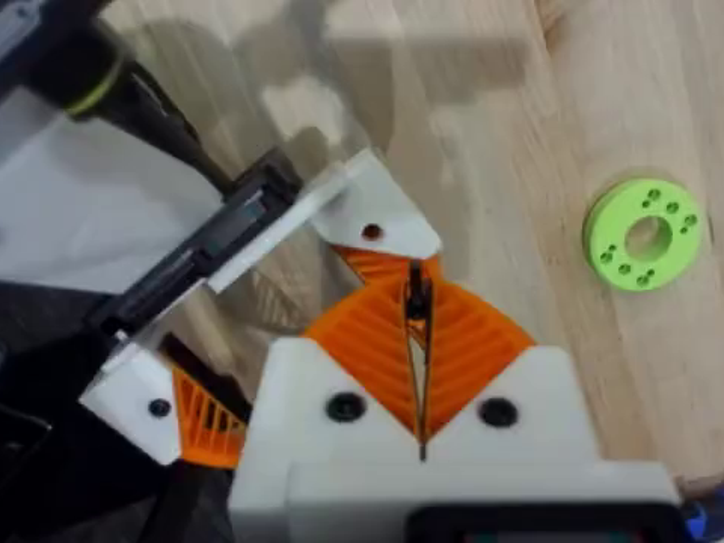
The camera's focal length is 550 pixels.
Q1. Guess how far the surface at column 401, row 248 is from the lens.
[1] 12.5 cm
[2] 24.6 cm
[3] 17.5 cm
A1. [2]

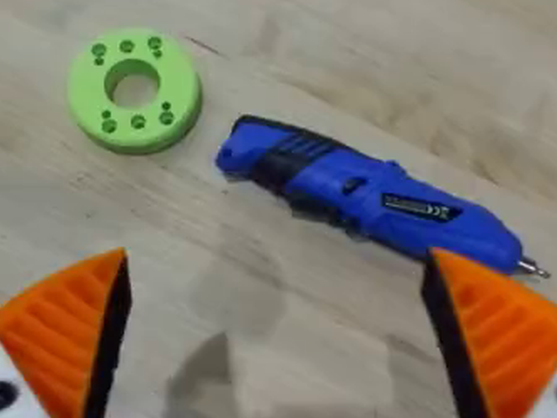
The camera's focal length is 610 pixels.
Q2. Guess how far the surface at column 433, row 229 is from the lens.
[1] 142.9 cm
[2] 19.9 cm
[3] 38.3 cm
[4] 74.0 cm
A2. [3]

